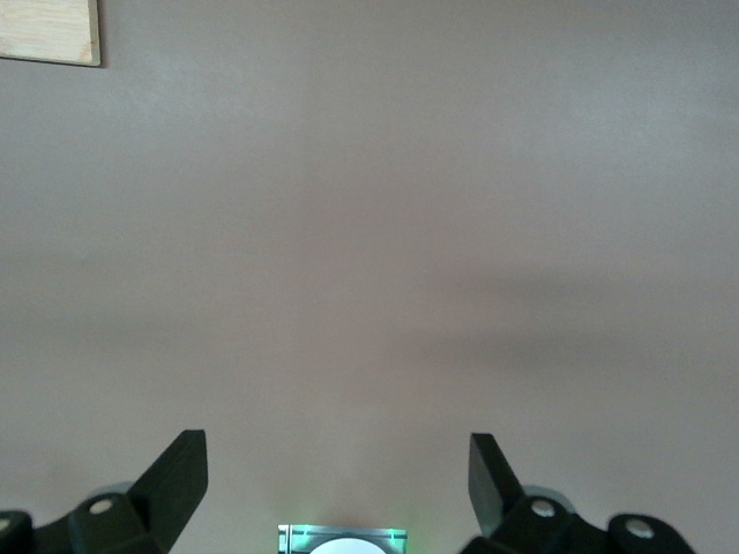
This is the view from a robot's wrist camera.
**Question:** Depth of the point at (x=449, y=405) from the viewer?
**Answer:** 62.5 centimeters

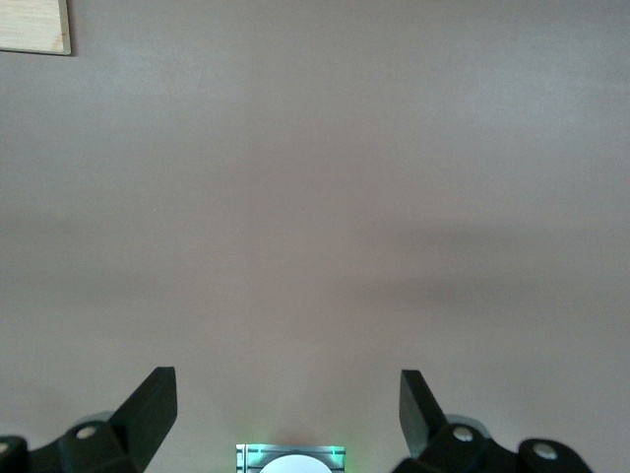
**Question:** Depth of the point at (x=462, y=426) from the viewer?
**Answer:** 10.7 centimeters

